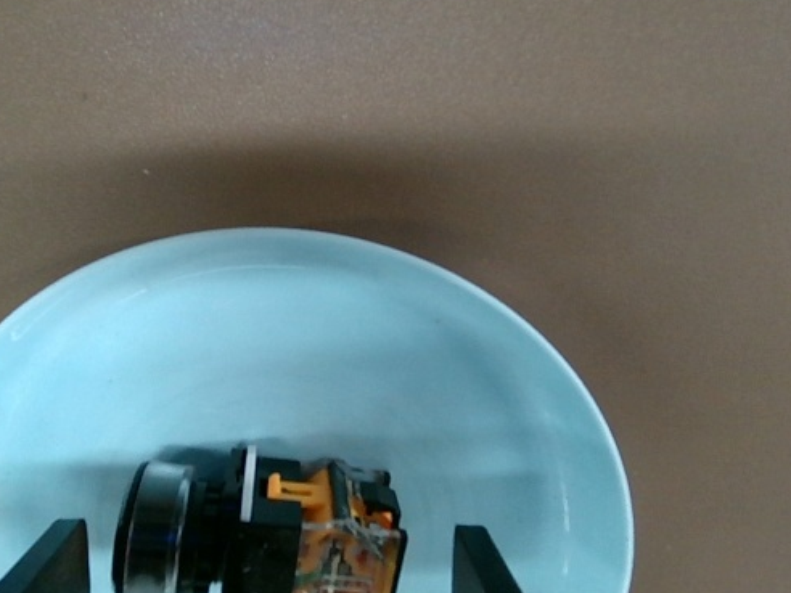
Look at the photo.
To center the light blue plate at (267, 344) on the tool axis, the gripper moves 0.2 cm to the left and 5.2 cm up.
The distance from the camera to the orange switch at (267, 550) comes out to 14.8 cm.
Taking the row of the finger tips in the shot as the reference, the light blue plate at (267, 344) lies above it.
